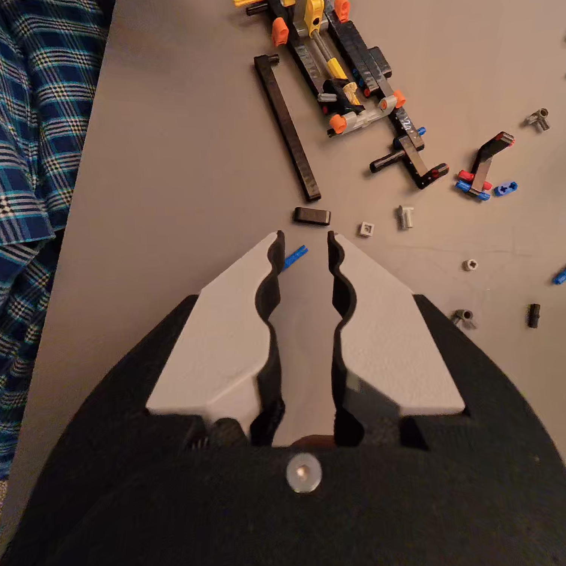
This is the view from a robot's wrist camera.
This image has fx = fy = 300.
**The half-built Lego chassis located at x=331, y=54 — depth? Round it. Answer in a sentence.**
The half-built Lego chassis located at x=331, y=54 sits about 20 cm away.

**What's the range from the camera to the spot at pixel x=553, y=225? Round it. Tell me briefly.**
About 20 cm.

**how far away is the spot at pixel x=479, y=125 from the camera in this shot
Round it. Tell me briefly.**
20 cm.

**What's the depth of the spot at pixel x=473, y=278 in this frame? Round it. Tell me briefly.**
19 cm from the camera.

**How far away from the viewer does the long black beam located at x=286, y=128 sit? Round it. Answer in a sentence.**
It's roughly 19 cm from the lens.

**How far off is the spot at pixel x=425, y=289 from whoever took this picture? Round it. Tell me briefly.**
19 cm, roughly.

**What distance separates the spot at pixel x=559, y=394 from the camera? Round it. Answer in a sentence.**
The spot at pixel x=559, y=394 sits about 19 cm away.

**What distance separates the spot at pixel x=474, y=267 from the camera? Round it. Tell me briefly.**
Roughly 19 cm from the viewpoint.

